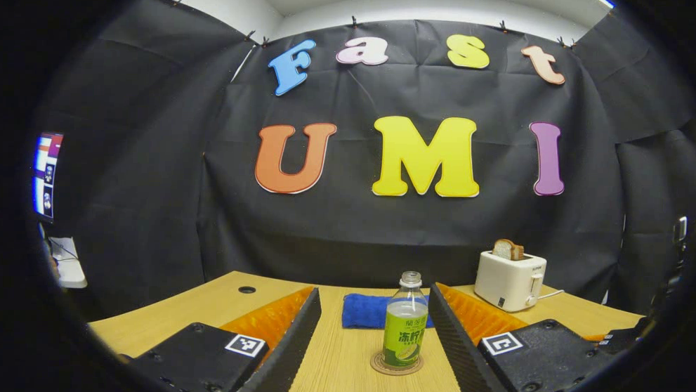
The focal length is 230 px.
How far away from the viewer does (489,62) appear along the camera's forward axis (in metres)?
0.622

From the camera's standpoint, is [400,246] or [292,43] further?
[292,43]

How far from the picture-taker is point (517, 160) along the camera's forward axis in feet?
1.879

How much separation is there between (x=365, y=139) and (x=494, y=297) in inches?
25.48

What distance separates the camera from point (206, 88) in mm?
727

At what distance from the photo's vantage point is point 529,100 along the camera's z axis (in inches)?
22.28

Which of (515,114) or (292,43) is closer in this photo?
(515,114)

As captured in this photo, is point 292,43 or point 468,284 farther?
point 292,43

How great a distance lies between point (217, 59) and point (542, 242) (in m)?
1.596

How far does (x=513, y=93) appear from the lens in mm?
586

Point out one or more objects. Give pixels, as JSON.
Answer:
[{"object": "monitor", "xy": [45, 174]}, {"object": "clear water bottle", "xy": [404, 325]}, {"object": "round coaster", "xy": [387, 369]}]

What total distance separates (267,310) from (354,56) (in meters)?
0.966

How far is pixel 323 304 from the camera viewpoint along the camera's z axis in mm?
518

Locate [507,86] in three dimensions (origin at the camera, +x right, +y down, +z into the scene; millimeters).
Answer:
(590, -482, 596)

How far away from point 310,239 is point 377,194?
263 mm

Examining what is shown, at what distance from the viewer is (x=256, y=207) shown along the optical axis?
732mm

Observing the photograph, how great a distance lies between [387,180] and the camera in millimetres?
662

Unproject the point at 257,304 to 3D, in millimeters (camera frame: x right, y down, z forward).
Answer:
(-235, 304, 470)
